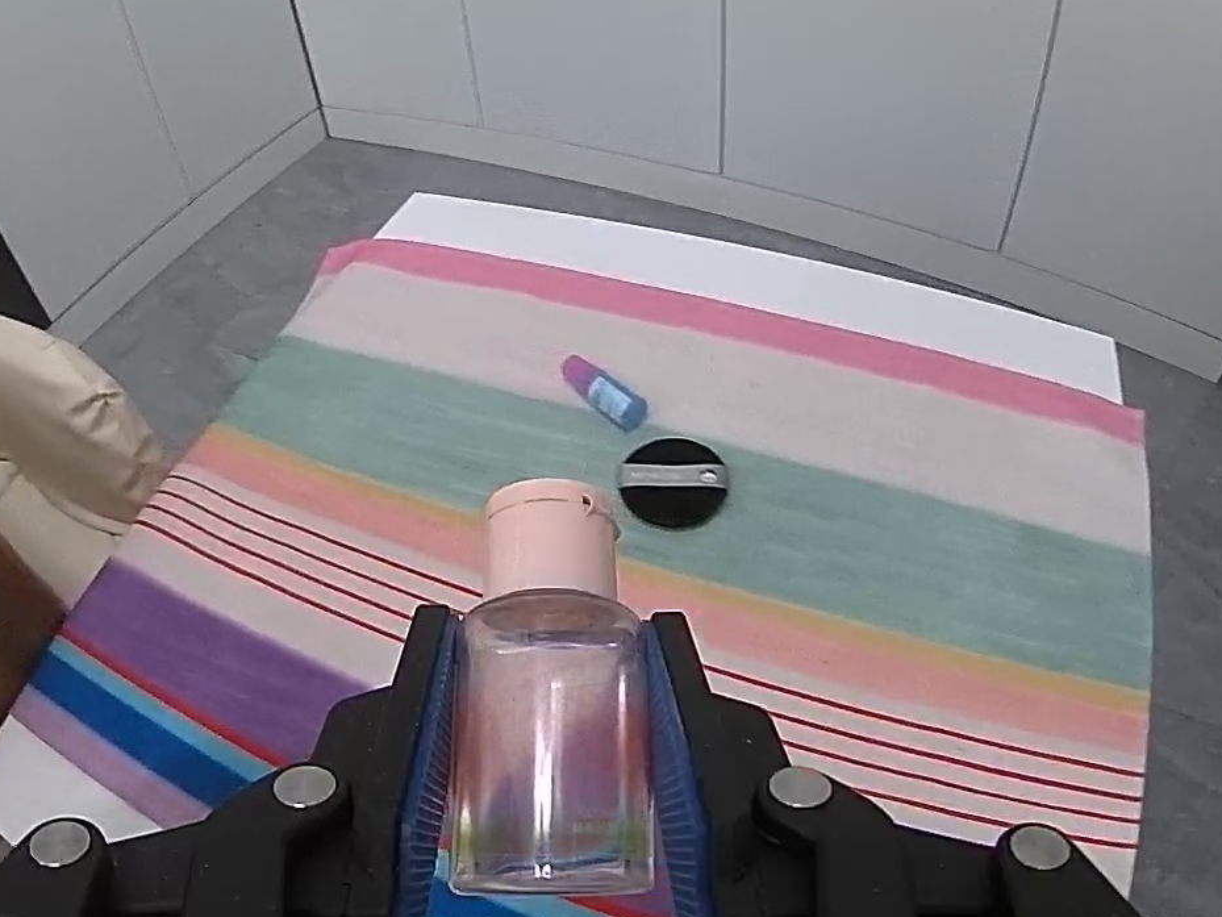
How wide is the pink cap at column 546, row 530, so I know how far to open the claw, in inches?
about 0.8 inches
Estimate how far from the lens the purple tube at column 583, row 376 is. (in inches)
about 18.0 inches
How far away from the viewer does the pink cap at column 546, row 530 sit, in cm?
about 11.6 centimeters
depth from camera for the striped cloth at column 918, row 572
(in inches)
about 14.4 inches
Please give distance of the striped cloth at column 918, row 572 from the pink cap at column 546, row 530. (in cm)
about 31.8 centimeters
